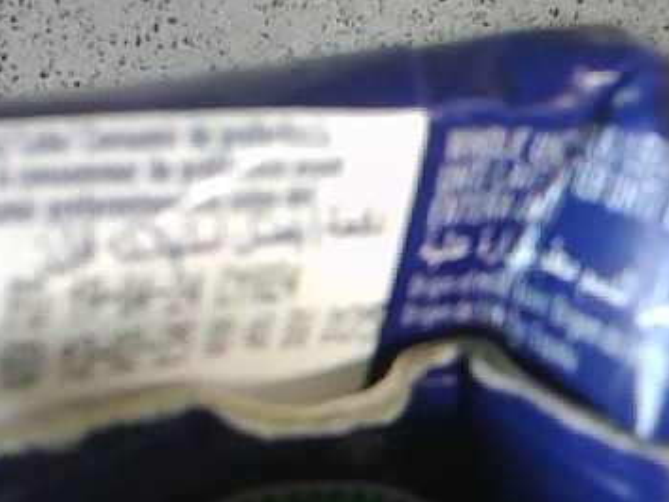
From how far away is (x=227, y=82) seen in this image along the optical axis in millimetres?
67

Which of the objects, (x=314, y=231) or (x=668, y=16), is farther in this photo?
(x=668, y=16)

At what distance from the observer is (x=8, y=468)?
66 millimetres

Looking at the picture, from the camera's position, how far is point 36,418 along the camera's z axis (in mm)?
67

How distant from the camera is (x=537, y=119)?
66mm

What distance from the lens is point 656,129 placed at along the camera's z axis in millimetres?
63

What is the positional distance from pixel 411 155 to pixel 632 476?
1.15 inches

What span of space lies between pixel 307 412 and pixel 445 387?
12mm

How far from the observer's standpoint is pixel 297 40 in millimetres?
270

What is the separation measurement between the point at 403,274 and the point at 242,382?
15 millimetres

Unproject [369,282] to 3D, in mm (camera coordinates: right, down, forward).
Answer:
(3, 2, 71)

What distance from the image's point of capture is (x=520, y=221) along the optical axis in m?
0.07

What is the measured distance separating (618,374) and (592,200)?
0.01 metres

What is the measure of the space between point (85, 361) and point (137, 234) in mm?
10

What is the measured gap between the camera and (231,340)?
7.0 centimetres

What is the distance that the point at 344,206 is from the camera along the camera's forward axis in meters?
0.07

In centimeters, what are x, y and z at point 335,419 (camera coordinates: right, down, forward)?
(0.0, 1.4, 7.6)

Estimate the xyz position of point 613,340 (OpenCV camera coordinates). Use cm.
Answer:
(2.1, 0.7, 6.8)

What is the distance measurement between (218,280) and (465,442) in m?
0.03

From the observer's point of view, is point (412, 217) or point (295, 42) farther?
point (295, 42)
